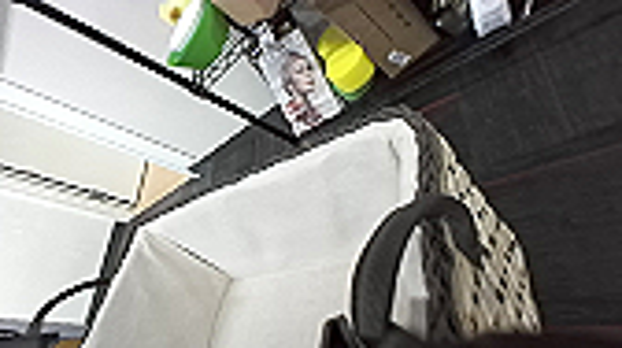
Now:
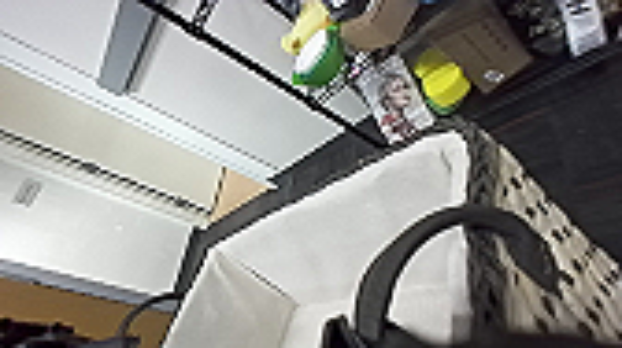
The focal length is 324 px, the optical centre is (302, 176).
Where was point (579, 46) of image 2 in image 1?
[483, 24]
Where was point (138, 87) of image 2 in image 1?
[3, 66]
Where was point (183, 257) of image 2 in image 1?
[105, 253]
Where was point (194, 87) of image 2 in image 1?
[73, 65]
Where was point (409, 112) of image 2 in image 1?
[313, 99]
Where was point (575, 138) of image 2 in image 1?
[484, 127]
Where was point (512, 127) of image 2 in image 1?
[426, 114]
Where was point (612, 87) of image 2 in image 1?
[520, 71]
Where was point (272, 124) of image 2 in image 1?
[179, 108]
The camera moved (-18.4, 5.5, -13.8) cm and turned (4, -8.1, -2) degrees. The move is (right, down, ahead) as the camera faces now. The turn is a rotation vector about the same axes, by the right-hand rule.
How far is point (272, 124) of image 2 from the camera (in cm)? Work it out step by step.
In image 1: (179, 108)
Lens distortion: small
Corrected for the turn = (179, 108) rotated by (-4, 8.1, 2) degrees = (232, 130)
Parallax in x = 232 − 272 = -40 px
Pixels from centre = 232 − 302 = -70 px
Depth = (focal length × move right − pixels from centre × move ahead) / parallax = (324 × (-18.4) − (-70) × (-13.8)) / (-40) = (-5961.6 − 966) / (-40) = -6927.6 / (-40) = 173.2 cm
